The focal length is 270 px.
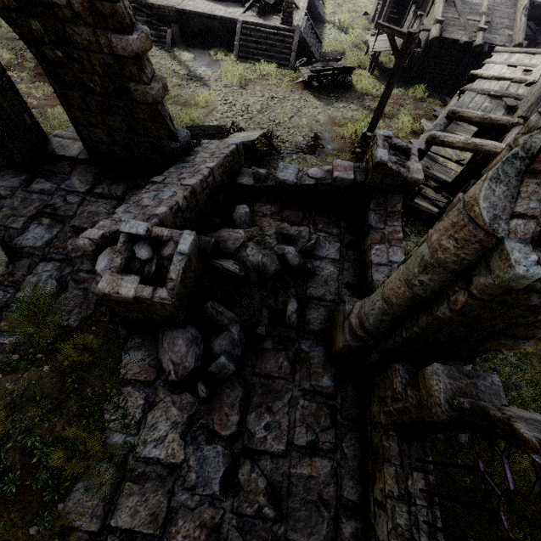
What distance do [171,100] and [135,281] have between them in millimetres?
13630

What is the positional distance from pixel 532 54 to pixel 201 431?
72.8 feet

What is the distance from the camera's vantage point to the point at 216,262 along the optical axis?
655 cm

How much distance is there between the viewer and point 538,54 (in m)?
13.7

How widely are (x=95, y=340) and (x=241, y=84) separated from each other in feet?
53.0

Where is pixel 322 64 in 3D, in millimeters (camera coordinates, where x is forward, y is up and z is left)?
(16598, 12612, -3173)

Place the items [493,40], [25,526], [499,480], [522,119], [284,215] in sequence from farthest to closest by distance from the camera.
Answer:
[493,40]
[522,119]
[284,215]
[499,480]
[25,526]

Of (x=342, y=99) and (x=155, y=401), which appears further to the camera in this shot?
(x=342, y=99)

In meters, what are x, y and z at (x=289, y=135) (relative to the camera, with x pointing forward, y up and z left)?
(13.68, 6.81, -0.95)

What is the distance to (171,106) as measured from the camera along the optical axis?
46.0 feet

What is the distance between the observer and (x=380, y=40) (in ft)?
59.0

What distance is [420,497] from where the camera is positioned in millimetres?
4000

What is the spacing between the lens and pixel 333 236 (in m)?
8.06

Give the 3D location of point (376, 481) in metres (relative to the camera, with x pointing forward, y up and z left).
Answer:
(4.60, -3.58, -1.80)

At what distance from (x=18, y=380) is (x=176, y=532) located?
402 centimetres

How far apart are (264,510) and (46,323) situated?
567 cm

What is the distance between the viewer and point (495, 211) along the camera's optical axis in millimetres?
2578

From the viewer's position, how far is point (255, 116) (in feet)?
46.9

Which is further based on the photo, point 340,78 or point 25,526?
point 340,78

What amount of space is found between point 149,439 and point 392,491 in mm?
4241

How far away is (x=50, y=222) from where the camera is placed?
737 cm

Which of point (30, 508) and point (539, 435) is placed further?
point (30, 508)

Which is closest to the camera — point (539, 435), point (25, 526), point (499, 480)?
point (539, 435)
